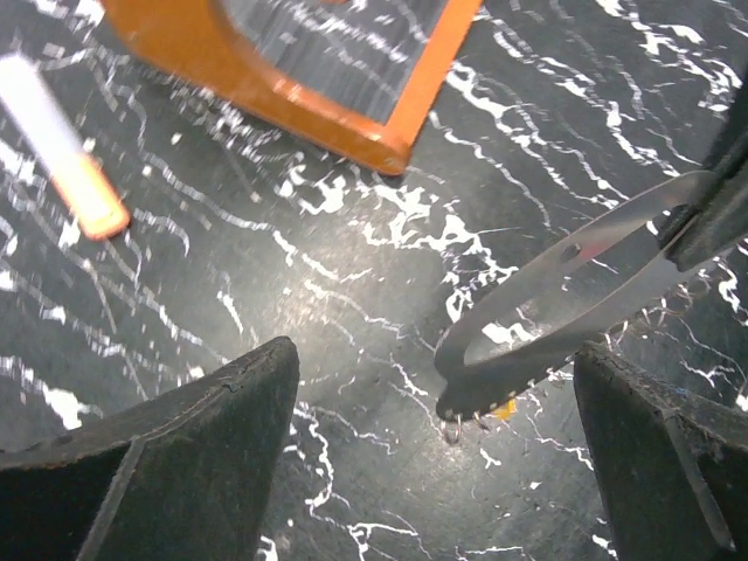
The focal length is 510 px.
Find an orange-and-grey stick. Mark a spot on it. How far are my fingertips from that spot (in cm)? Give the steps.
Where the fingertips would meet: pixel (433, 345), depth ≈ 14.9 cm
Orange-and-grey stick: pixel (15, 81), depth ≈ 28.8 cm
Forward = object depth − fingertip depth = 28.8 − 14.9 = 13.9 cm
Right of the fingertips ≈ -24.3 cm
Down from the fingertips ≈ -13.5 cm
Distance = √(forward² + right² + down²) = √(13.9² + (-24.3)² + (-13.5)²) = 31.1 cm
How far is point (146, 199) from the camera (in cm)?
30.3
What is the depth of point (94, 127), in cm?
30.4
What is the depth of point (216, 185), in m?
0.314
